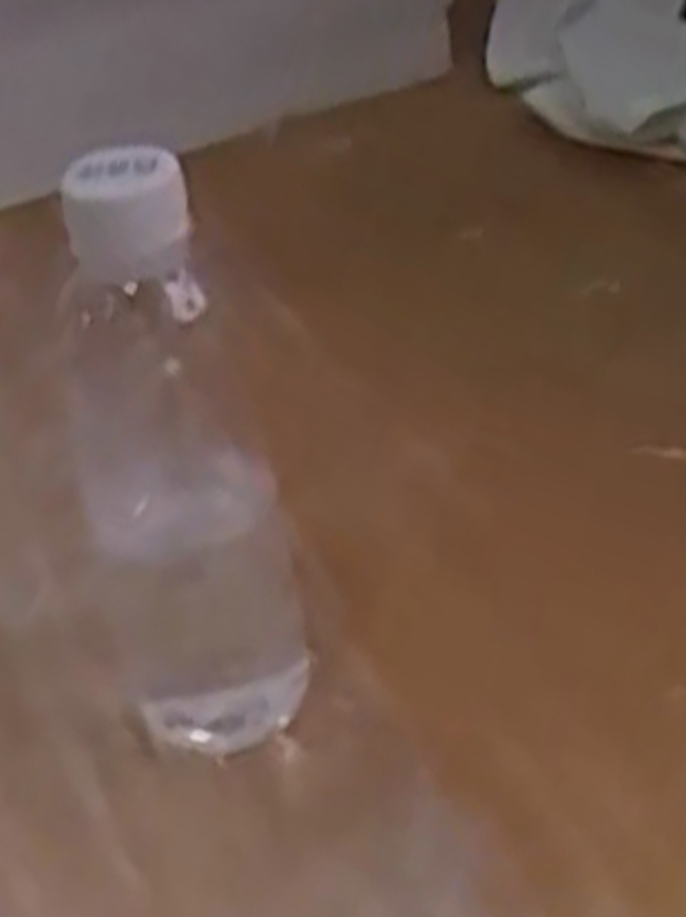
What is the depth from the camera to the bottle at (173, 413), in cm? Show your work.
Opposite edges: (96, 148), (246, 750)
Actual size across the view ≈ 19.0 cm
Apparent size = sqrt((246 - 96)^2 + (750 - 148)^2) = 620 px
Focal length ≈ 1730 px
Depth = focal length * actual size / apparent size = 1730 * 19.0 / 620 = 53.0 cm
